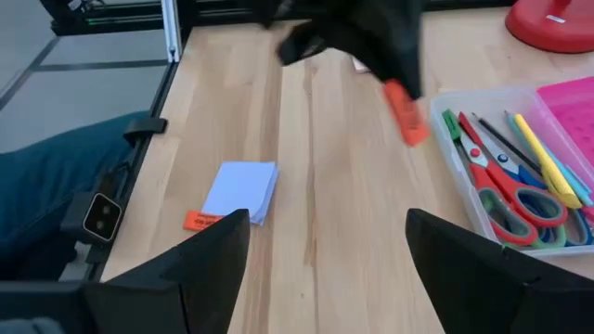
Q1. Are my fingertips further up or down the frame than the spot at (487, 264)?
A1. Up.

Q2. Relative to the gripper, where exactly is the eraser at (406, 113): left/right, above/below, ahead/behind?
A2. Right: 0.073 m, up: 0.013 m, forward: 0.137 m.

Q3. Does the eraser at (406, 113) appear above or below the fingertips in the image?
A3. Above.

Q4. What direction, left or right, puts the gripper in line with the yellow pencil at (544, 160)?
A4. Right.

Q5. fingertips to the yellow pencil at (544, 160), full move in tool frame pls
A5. Right: 0.264 m, down: 0.053 m, forward: 0.220 m.

